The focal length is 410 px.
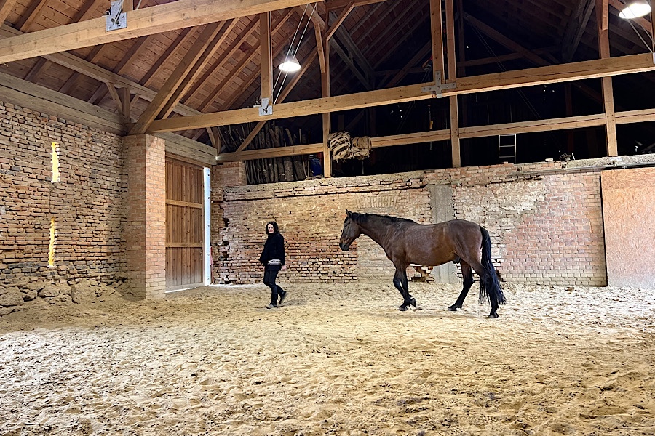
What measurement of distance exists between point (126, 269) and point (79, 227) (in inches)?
51.8

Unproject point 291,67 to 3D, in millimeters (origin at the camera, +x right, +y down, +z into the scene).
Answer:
(-753, -3139, 8594)

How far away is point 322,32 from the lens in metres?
10.8

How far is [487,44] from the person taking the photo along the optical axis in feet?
45.2

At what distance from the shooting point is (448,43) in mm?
8406

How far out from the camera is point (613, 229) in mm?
9258

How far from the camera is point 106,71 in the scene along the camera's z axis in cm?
853

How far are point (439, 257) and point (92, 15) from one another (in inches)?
294

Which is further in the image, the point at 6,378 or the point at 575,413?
the point at 6,378

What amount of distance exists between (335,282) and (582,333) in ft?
22.6

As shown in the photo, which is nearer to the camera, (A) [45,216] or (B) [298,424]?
(B) [298,424]

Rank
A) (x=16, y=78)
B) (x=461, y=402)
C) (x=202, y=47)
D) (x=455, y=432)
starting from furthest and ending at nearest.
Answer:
1. (x=202, y=47)
2. (x=16, y=78)
3. (x=461, y=402)
4. (x=455, y=432)

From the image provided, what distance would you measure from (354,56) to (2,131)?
9.34m

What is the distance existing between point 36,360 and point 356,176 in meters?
8.29

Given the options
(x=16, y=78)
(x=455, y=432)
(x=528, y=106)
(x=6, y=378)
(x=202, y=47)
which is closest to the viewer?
(x=455, y=432)

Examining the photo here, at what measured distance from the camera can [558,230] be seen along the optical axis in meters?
9.64

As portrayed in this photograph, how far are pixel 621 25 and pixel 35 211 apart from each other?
42.2 ft

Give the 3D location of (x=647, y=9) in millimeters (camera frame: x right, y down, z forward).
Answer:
(5494, -3594, 7066)

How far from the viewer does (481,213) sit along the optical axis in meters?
10.2

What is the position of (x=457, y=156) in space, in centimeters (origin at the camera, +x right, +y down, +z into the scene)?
(331, -156, 1047)

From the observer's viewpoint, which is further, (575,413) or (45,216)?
(45,216)

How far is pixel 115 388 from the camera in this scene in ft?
11.2

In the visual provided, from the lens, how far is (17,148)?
708cm
